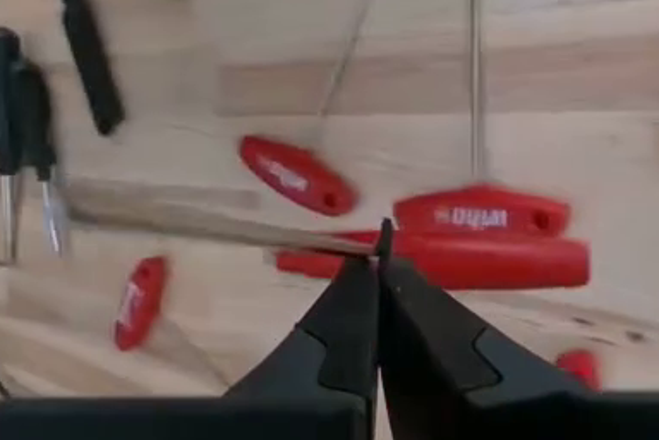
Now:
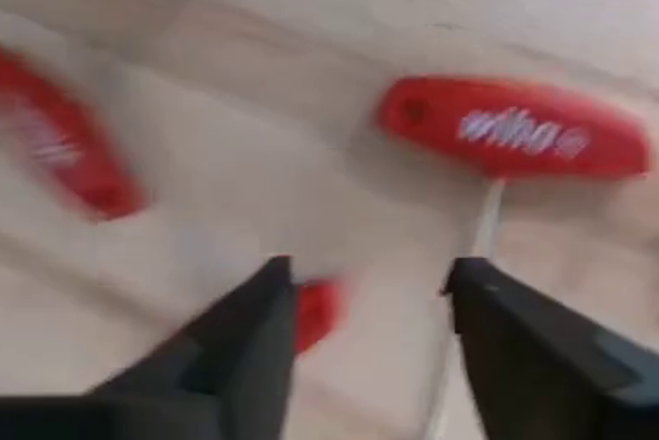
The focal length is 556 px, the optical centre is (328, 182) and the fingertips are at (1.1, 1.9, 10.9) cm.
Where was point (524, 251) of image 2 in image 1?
[618, 137]
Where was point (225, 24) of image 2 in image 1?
[374, 70]
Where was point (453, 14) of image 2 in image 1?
[506, 3]
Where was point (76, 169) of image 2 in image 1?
[307, 189]
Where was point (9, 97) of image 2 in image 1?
[262, 161]
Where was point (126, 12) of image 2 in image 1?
[318, 88]
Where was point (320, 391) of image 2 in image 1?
[532, 299]
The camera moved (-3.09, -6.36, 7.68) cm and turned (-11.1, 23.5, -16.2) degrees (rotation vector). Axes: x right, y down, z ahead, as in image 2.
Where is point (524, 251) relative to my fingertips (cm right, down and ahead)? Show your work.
Same point in image 1: (618, 137)
Lens distortion: small
With the camera's turn undone = (618, 137) rotated by (11.1, -23.5, 16.2) degrees = (388, 83)
Disparity in y = 83 − 251 = -168 px
Pixels from centre = 83 − 182 = -99 px
Depth = (focal length × move down − pixels from centre × move ahead) ÷ disparity = (556 × (-6.36) − (-99) × 7.68) ÷ (-168) = (-3536.16 − (-760.32)) ÷ (-168) = -2775.84 ÷ (-168) = 16.5 cm
Right of the camera = (x − centre x) × depth ÷ focal length = (524 − 328) × 16.5 ÷ 556 = 5.8 cm
Down from the camera = (y − centre y) × depth ÷ focal length = (251 − 182) × 16.5 ÷ 556 = 2.0 cm
Offset = (right, down, depth) − fingertips = (5.8, 2.0, 16.5) − (1.1, 1.9, 10.9) = (4.7, 0.1, 5.6) cm
Between the fingers? no
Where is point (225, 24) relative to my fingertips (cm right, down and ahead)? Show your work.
Same point in image 1: (374, 70)
Lens distortion: small
With the camera's turn undone = (374, 70) rotated by (11.1, -23.5, 16.2) degrees = (188, -70)
Disparity in y = -70 − 24 = -94 px
Pixels from centre = -70 − 182 = -252 px
Depth = (focal length × move down − pixels from centre × move ahead) ÷ disparity = (556 × (-6.36) − (-252) × 7.68) ÷ (-94) = (-3536.16 − (-1935.36)) ÷ (-94) = -1600.8 ÷ (-94) = 17.0 cm
Right of the camera = (x − centre x) × depth ÷ focal length = (225 − 328) × 17.0 ÷ 556 = -3.1 cm
Down from the camera = (y − centre y) × depth ÷ focal length = (24 − 182) × 17.0 ÷ 556 = -4.8 cm
Offset = (right, down, depth) − fingertips = (-3.1, -4.8, 17.0) − (1.1, 1.9, 10.9) = (-4.2, -6.7, 6.1) cm
Between the fingers? no
